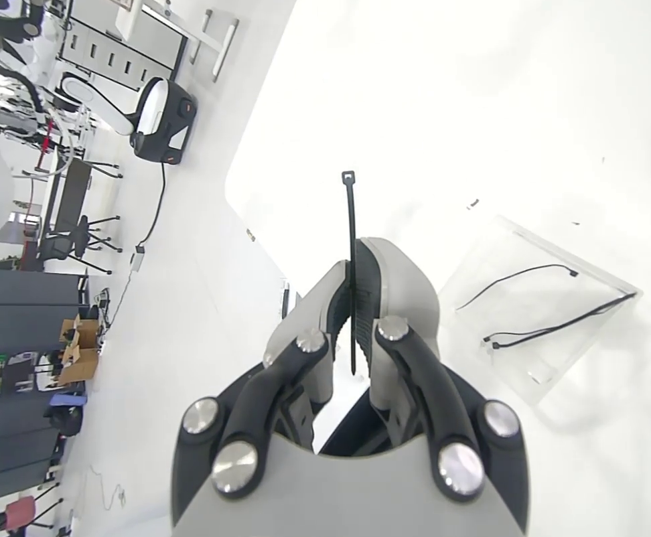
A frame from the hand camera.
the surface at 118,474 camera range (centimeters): 289
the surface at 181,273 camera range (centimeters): 251
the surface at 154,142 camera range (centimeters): 252
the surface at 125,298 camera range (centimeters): 353
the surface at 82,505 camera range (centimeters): 350
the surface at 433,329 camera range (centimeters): 10
